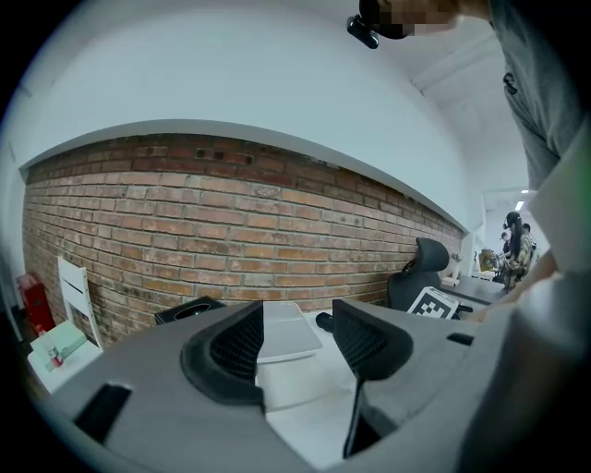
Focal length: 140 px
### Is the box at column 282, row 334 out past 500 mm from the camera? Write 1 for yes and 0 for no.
0

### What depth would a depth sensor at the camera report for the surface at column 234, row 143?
455 mm

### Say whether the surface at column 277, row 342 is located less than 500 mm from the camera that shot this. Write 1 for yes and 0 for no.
1

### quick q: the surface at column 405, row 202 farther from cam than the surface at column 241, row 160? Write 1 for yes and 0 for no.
1

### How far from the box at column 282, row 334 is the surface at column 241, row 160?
598 mm

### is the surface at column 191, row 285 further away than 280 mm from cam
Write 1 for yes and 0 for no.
1

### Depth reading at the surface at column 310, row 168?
562 mm

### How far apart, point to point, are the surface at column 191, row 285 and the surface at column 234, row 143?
564 mm

